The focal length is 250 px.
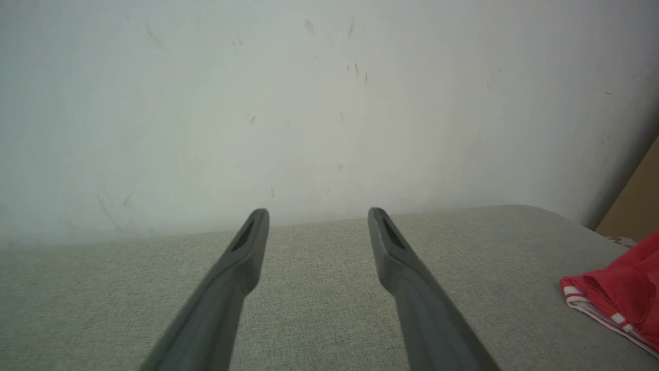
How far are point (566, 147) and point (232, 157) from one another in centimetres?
81.0

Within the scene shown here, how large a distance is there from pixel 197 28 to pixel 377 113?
0.968 ft

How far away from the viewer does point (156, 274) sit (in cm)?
25.0

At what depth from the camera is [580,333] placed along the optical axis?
21.1 centimetres

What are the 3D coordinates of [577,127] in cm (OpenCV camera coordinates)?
(63.1, -13.4, 61.7)

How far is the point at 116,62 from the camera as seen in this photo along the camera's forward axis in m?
0.32

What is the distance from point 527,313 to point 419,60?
382mm

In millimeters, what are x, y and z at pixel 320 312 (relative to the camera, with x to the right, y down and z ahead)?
(-6, 113, 216)

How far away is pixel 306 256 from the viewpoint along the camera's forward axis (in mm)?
291

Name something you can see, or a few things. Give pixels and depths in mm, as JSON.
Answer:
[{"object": "scuffed white wall", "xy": [309, 102], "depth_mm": 409}]

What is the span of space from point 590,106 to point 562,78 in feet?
0.52

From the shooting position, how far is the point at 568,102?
0.57m

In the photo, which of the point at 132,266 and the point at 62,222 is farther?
the point at 62,222

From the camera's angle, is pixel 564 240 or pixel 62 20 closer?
pixel 62 20

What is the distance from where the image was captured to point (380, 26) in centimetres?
38.5

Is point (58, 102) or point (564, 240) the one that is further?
point (564, 240)

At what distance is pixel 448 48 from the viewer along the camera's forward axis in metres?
0.43

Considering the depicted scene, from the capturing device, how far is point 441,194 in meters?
0.58
